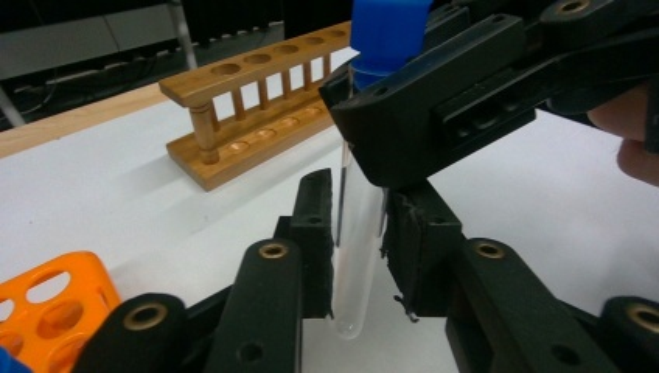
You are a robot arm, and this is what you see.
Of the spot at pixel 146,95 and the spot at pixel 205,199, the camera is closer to the spot at pixel 205,199.
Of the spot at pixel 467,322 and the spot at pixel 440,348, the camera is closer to the spot at pixel 467,322.
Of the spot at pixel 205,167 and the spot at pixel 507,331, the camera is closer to the spot at pixel 507,331.
